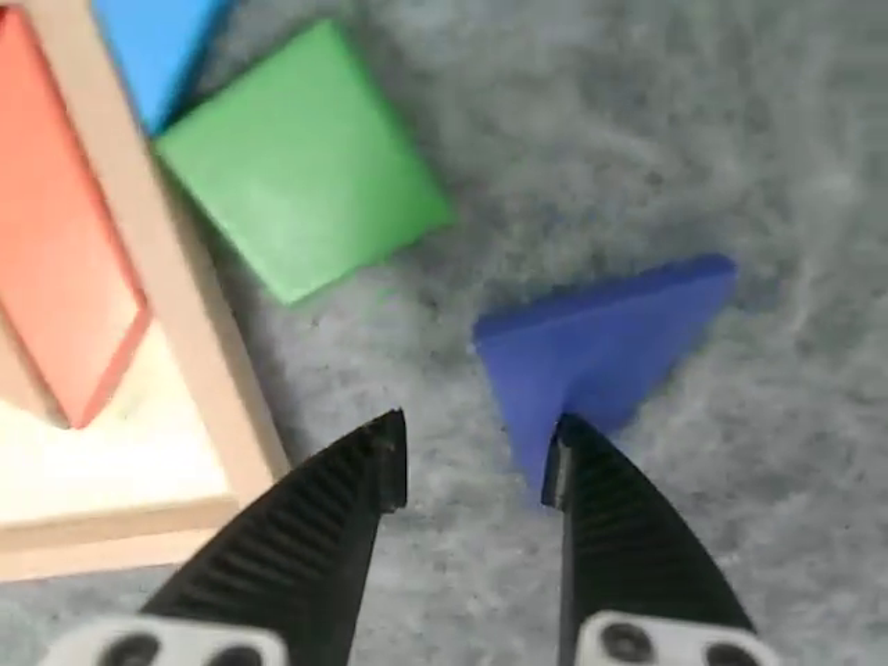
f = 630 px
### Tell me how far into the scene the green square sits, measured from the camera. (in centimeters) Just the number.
10.1

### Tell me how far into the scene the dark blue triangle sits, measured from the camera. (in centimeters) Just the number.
11.9

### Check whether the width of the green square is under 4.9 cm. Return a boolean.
true

